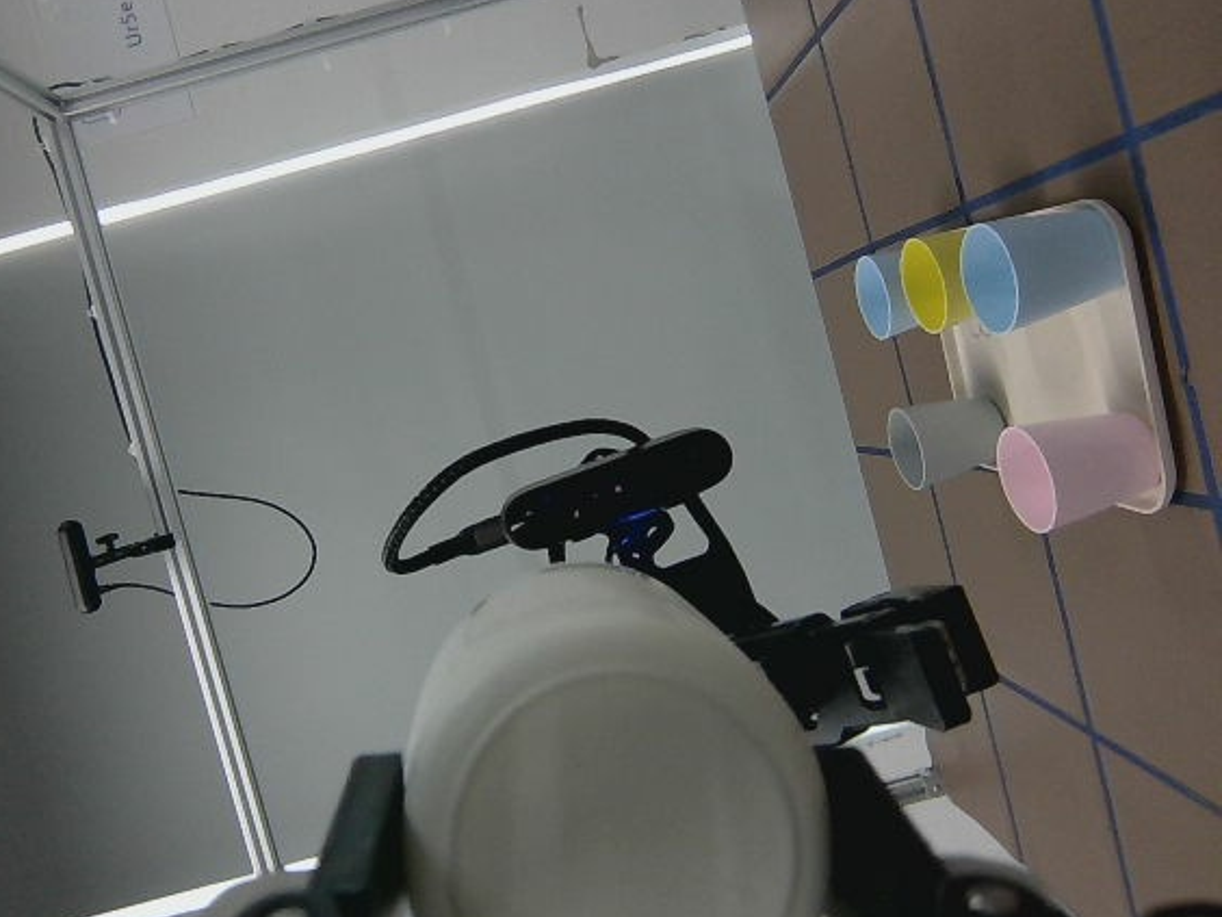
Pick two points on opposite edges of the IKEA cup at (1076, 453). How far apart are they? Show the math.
Actual size ≈ 6.7 cm
Edge pixels: (1071, 419), (1087, 515)
Size in the image = √((1087 - 1071)² + (515 - 419)²) = 97 px
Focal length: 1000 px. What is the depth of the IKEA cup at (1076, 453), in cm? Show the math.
Distance from the camera = focal length · actual size / size in the image = 1000 · 6.7 / 97 = 69.1 cm
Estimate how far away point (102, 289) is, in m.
1.303
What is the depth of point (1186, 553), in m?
0.684
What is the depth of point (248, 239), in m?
2.265
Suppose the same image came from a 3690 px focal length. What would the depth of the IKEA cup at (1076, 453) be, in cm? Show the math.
Distance from the camera = focal length · actual size / size in the image = 3690 · 6.7 / 97 = 254.9 cm
